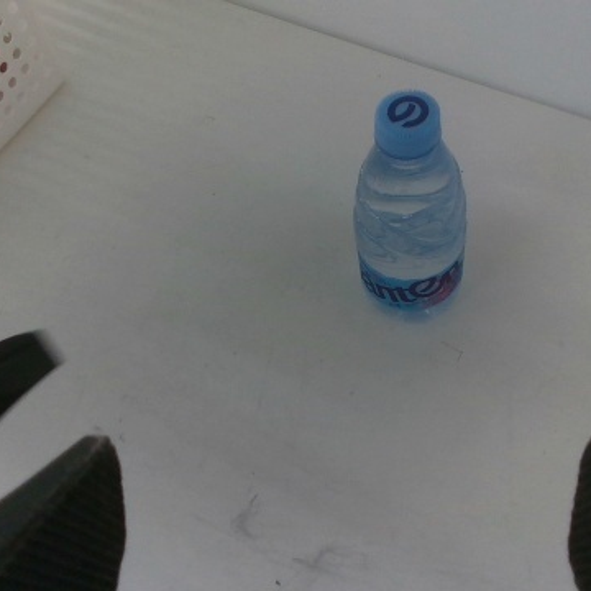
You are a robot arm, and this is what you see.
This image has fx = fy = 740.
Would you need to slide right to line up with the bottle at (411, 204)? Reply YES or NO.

YES

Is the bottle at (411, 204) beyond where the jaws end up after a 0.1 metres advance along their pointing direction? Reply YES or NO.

YES

